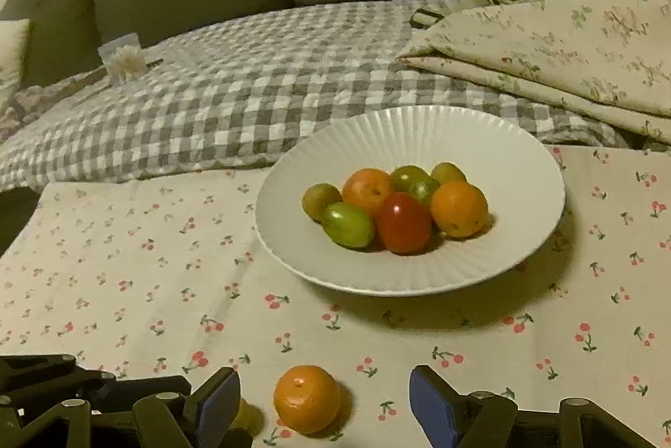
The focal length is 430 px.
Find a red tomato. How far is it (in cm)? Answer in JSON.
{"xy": [403, 222], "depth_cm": 26.1}
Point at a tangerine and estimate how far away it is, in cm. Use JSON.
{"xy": [307, 395], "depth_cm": 20.3}
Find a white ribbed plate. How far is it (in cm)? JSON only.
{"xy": [503, 159], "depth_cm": 29.7}
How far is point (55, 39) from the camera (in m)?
0.932
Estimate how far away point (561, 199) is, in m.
0.235
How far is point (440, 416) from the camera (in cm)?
10.1
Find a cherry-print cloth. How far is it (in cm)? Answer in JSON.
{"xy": [648, 309], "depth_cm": 20.5}
